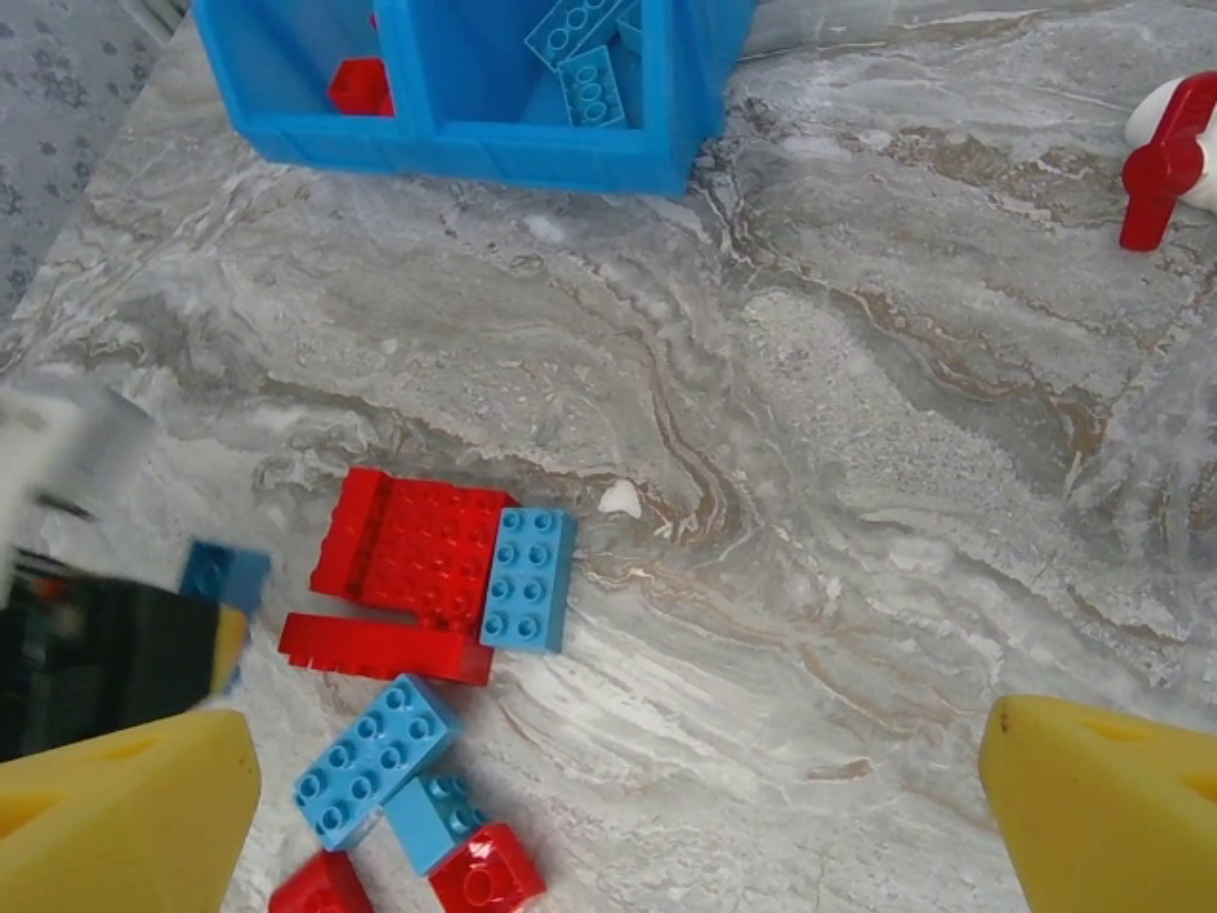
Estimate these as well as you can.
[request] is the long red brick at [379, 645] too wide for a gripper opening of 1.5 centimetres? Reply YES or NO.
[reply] YES.
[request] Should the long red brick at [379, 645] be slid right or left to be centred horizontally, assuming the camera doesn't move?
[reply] right
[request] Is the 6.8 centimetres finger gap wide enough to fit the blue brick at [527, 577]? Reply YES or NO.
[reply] YES.
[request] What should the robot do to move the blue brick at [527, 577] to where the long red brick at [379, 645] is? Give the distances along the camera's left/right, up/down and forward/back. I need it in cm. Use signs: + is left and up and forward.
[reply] [6.6, -3.0, -0.3]
